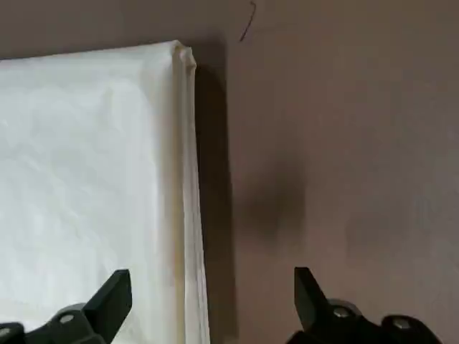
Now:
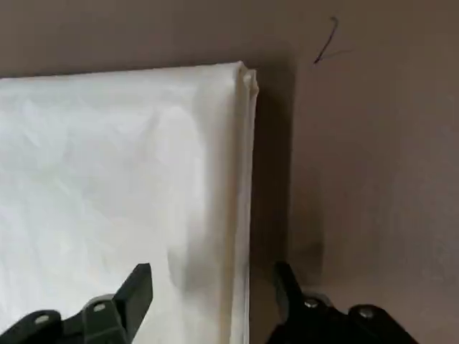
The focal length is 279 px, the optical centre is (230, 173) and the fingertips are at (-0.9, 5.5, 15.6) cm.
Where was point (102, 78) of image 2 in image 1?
[61, 59]
